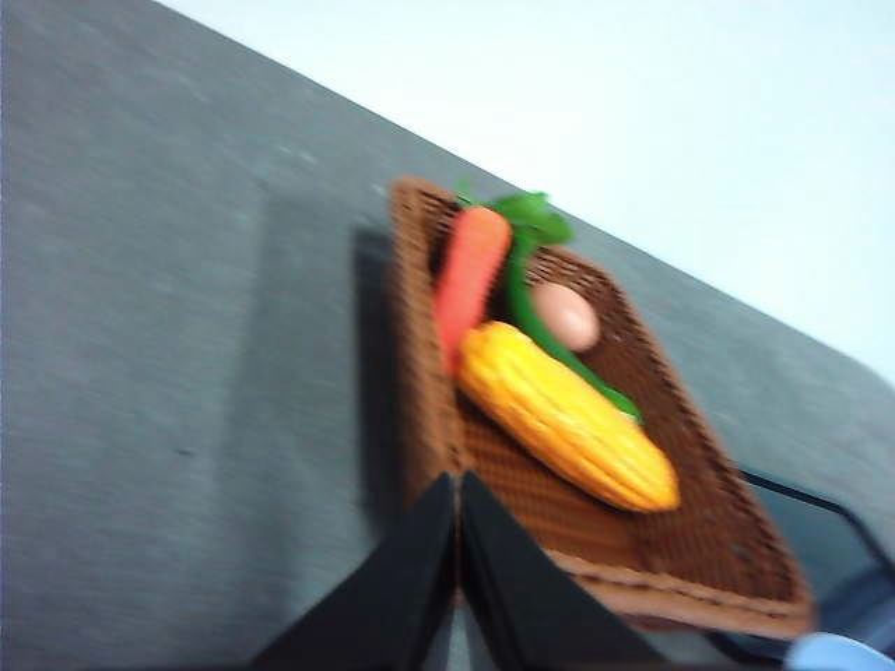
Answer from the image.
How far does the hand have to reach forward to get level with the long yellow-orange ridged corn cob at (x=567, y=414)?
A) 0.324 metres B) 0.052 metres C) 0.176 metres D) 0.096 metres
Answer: C
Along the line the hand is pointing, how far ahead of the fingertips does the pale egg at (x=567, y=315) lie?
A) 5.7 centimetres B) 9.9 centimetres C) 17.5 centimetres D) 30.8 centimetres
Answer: D
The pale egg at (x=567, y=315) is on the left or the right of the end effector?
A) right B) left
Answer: A
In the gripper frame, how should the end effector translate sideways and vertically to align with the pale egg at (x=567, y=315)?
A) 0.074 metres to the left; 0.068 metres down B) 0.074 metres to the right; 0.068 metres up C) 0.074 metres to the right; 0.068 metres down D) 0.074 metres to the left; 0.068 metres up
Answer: C
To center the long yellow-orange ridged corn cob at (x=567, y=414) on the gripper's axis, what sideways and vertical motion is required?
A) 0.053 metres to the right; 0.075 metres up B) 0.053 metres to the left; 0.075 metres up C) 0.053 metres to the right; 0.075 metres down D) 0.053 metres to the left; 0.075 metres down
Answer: C
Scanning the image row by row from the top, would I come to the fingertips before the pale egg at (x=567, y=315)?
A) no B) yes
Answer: A
